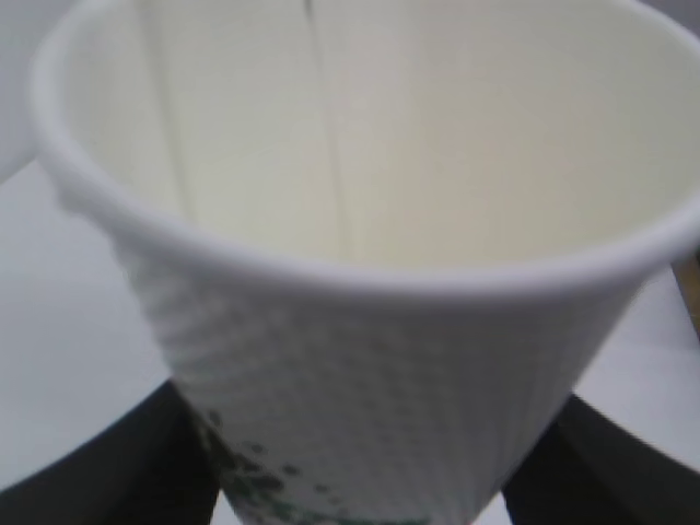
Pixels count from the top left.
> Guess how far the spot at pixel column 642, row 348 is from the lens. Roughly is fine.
I'd estimate 338mm.
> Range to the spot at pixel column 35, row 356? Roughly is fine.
338mm from the camera.
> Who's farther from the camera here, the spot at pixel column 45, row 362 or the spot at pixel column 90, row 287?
It would be the spot at pixel column 90, row 287.
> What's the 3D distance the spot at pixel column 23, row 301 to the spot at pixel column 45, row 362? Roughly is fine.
The distance is about 67mm.
